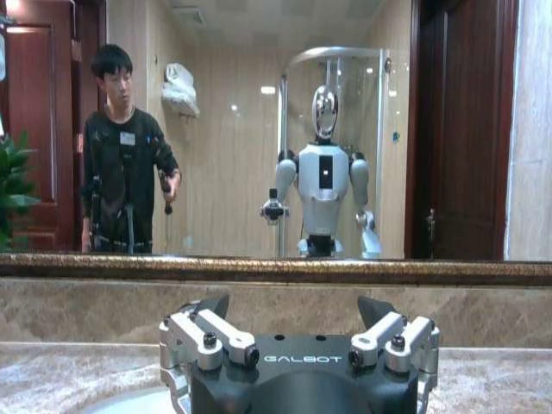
the surface at (387, 76) further than 290 cm from cam
[1] No [2] Yes
Answer: [1] No
Nearer to camera: the surface at (345, 281), or the surface at (388, 62)?
[1] the surface at (345, 281) [2] the surface at (388, 62)
Answer: [1] the surface at (345, 281)
Next: the surface at (128, 260) or the surface at (240, 94), which is closer to the camera?
[1] the surface at (240, 94) [2] the surface at (128, 260)
Answer: [2] the surface at (128, 260)
Tell me if the surface at (300, 138) is beyond 200 cm from the camera.
[1] Yes [2] No
Answer: [1] Yes
How far is the surface at (361, 25) from me, looking through this camera?
[1] 692 cm [2] 420 cm [3] 155 cm [4] 255 cm
Answer: [4] 255 cm
If you stretched a string from the surface at (240, 94) straight to the surface at (345, 281), how long would it be?
[1] 119 cm [2] 228 cm
Answer: [2] 228 cm
